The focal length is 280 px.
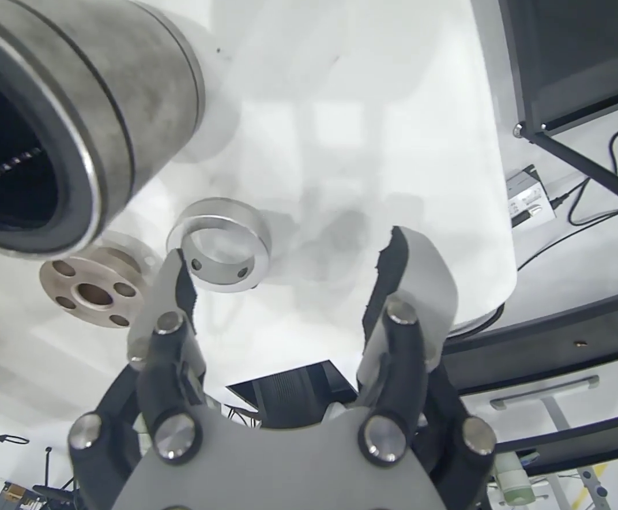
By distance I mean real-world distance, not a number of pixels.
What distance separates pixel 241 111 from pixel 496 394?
5.626 ft

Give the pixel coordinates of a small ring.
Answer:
(219, 243)

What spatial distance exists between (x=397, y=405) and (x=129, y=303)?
13.8 centimetres

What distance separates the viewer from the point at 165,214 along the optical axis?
0.129 meters

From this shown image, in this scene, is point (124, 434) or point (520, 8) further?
point (520, 8)

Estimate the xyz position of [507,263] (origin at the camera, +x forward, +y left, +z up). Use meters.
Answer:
(0.150, -0.105, -0.005)

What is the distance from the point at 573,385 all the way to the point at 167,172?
1.813 metres

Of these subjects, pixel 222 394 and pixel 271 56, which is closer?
pixel 271 56

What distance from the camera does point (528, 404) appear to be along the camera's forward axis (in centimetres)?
136.9

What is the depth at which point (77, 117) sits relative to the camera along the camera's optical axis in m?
0.040

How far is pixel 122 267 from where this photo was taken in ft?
0.426

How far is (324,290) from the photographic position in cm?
16.2

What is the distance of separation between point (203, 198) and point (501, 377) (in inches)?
59.28

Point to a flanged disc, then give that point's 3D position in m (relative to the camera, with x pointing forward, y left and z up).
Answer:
(89,295), at (0.140, 0.121, -0.023)

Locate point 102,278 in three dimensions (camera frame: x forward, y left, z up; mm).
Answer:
(127, 102, -12)

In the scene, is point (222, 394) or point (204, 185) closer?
point (204, 185)

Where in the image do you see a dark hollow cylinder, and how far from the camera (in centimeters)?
(122,86), 5.1 centimeters

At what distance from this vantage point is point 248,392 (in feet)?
2.447

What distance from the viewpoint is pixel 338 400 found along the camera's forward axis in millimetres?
716

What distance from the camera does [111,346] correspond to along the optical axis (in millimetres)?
209
